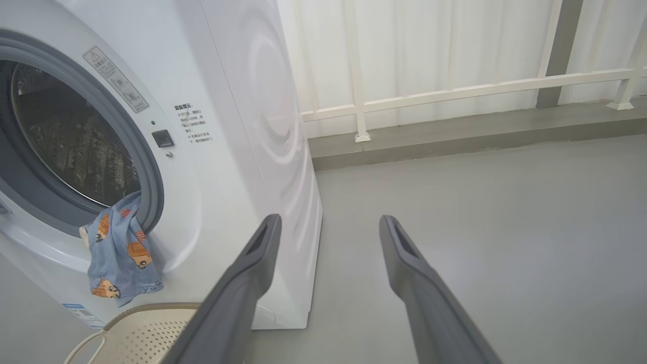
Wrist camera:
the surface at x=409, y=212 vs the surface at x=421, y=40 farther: The surface at x=421, y=40
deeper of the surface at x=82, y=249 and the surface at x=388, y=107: The surface at x=388, y=107
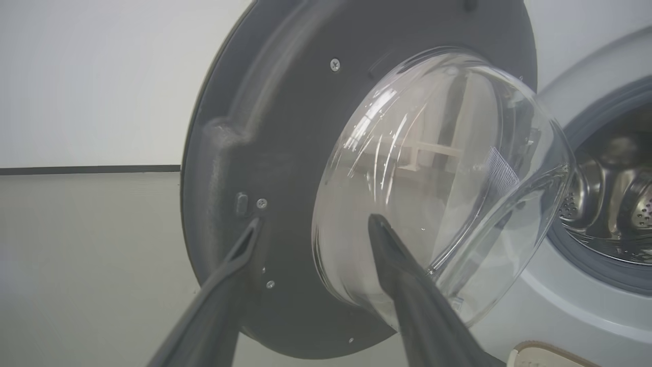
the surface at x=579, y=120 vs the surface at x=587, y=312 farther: The surface at x=587, y=312
